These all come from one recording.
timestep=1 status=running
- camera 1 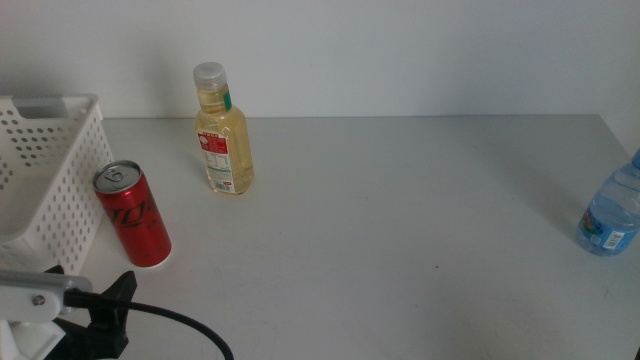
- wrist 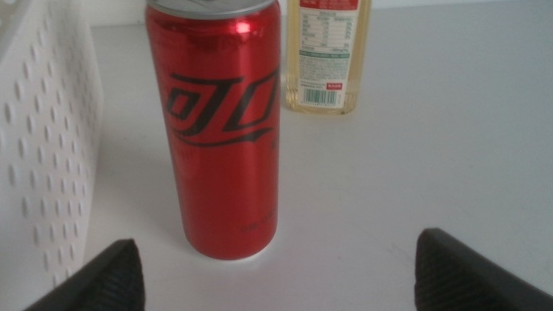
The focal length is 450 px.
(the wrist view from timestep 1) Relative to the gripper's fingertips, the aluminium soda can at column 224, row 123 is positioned 2 cm to the left, 2 cm up and 8 cm forward.
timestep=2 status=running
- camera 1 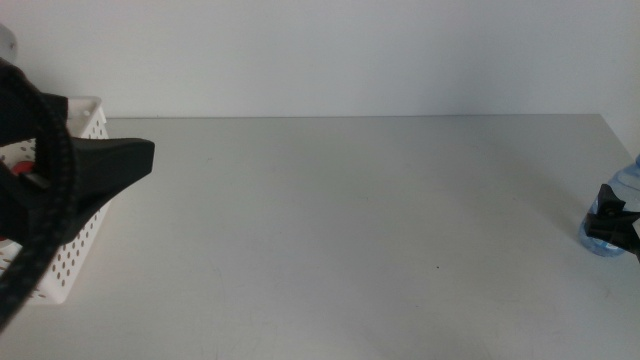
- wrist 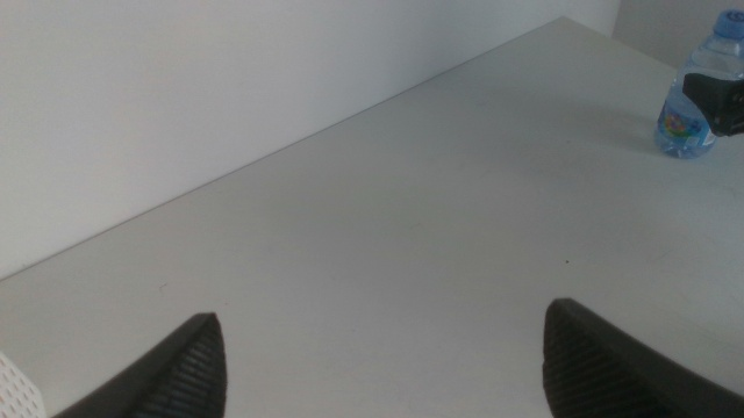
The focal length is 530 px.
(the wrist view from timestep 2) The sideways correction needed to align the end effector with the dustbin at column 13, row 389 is 29 cm to the left.
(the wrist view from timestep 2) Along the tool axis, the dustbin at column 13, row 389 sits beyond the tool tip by 24 cm.
